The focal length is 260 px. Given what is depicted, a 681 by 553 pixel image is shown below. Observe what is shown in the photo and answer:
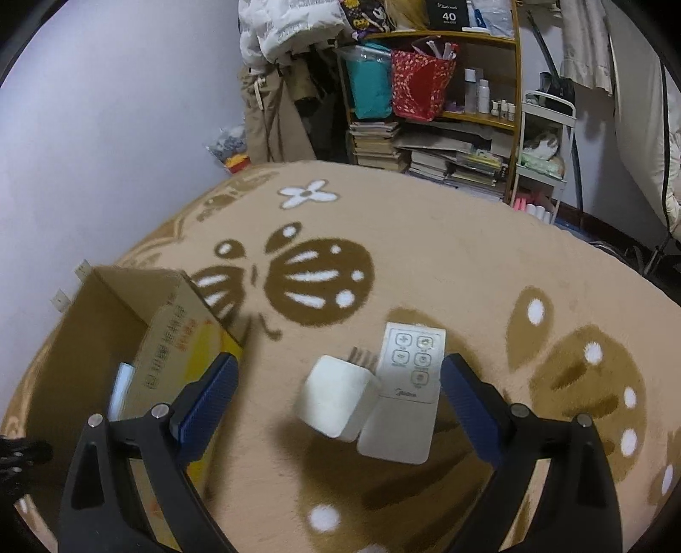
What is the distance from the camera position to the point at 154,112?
763 mm

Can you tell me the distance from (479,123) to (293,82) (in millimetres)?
757

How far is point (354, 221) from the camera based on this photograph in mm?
318

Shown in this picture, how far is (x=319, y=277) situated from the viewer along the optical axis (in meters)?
0.262

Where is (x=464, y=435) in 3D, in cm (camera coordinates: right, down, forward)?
(8.9, 10.8, 14.7)

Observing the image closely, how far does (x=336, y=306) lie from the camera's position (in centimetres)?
23.6

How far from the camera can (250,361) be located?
0.216 m

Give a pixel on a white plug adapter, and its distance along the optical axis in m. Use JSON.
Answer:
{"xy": [336, 398], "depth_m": 0.154}

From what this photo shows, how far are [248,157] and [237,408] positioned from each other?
1.181 m

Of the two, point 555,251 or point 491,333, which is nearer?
point 491,333

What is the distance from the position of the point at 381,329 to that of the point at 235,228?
0.256 metres

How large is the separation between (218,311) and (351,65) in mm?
952

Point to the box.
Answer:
[102,323]

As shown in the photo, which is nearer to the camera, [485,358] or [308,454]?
[308,454]

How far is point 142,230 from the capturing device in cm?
96.0

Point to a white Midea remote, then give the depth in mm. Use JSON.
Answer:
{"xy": [409, 391], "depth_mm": 168}

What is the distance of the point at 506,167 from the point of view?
0.759 meters

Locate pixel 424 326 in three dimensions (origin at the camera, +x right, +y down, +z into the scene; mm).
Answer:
(71, 37, 209)

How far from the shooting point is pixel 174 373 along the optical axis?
133 mm

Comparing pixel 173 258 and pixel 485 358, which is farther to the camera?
pixel 173 258
